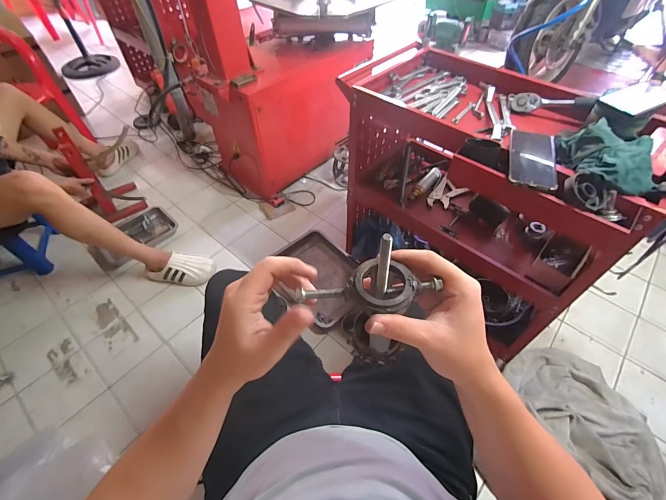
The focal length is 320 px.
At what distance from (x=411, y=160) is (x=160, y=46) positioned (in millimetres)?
1250

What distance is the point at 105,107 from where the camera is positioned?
80.05 inches

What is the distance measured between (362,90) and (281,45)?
88.6 cm

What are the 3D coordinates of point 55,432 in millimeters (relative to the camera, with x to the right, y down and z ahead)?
(-724, 476, 844)

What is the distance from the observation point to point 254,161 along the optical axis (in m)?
1.445

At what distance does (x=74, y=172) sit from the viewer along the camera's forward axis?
3.998ft

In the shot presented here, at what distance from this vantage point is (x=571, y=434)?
33.94 inches

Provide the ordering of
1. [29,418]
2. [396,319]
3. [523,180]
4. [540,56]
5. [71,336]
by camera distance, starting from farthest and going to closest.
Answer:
1. [540,56]
2. [71,336]
3. [29,418]
4. [523,180]
5. [396,319]

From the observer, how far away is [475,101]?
32.44 inches

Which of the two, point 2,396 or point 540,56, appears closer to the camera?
point 2,396

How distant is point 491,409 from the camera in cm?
27.8

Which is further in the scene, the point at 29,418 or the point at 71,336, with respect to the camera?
the point at 71,336

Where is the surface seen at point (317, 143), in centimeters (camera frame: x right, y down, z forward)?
(-7.9, -53.5, 161.7)

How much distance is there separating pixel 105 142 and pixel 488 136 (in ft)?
6.513

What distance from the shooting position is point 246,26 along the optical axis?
1.473 meters

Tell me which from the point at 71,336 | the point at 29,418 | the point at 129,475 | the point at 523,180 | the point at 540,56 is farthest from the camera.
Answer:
the point at 540,56

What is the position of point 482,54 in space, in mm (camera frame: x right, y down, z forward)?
(1071, -1400, 2315)

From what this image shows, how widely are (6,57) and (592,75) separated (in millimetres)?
2904

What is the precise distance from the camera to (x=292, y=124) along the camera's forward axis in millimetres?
1569

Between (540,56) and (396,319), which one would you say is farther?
(540,56)

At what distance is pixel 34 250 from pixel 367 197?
4.266 feet

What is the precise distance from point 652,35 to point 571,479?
85.80 inches

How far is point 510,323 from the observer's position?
39.29 inches
